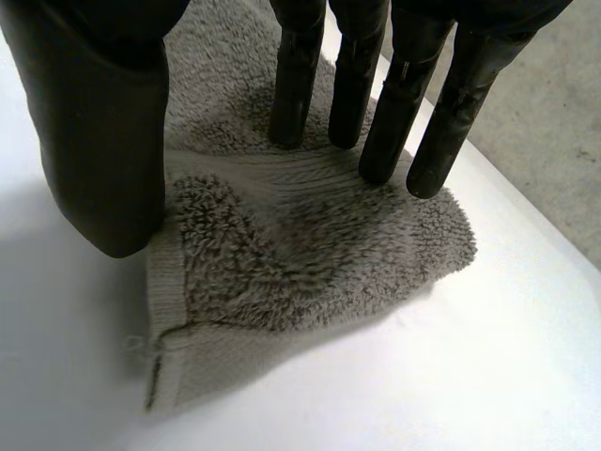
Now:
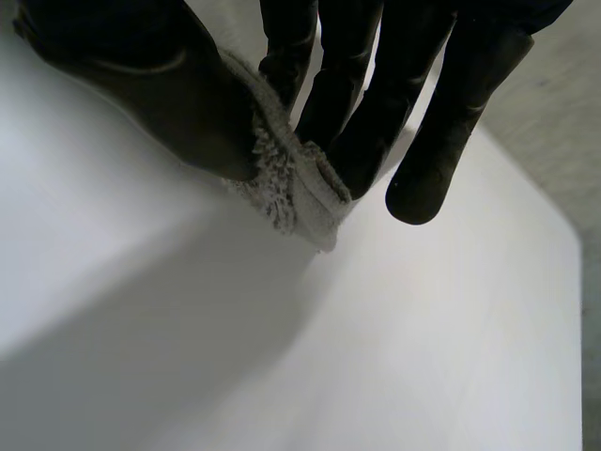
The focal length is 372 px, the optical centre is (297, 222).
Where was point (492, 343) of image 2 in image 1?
out of view
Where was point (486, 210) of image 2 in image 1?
[565, 275]
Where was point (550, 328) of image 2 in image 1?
out of view
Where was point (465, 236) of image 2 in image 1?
[567, 300]
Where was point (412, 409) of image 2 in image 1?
out of view
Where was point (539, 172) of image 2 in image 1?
[582, 238]
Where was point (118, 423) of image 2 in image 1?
out of view
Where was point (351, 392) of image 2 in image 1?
out of view
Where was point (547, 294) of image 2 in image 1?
out of view
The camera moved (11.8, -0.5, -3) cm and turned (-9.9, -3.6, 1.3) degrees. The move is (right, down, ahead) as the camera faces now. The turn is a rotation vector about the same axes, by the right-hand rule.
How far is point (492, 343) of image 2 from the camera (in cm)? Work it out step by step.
Match in image 1: out of view, so can't triangulate
Depth by eye ~ 31.2 cm
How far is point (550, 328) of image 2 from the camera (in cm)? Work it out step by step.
Match in image 1: out of view, so can't triangulate
Depth by eye ~ 39.0 cm
